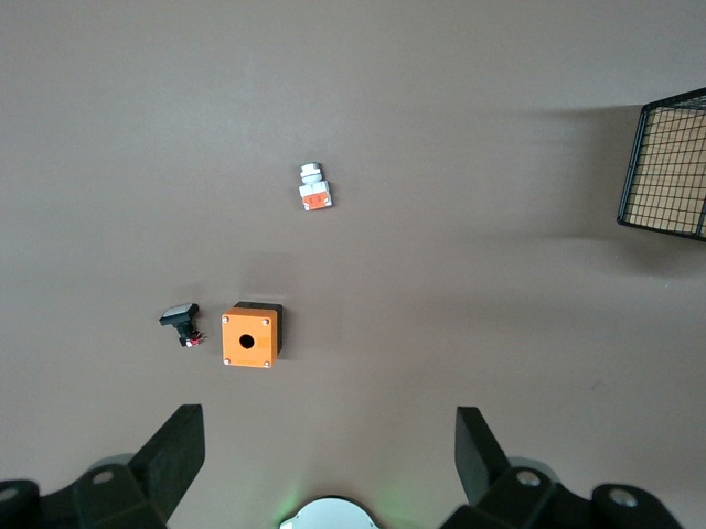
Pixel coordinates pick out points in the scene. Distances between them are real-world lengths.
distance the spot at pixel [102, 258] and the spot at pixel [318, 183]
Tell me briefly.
Roughly 368 mm in a straight line.
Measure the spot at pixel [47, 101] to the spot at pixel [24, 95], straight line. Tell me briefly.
About 35 mm.
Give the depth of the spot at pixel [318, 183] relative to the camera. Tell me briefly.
I'd say 584 mm.
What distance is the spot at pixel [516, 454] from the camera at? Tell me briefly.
It's about 680 mm away.
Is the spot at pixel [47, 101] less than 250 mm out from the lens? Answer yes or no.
No.
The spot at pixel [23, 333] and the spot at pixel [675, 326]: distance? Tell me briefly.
Close to 1019 mm.
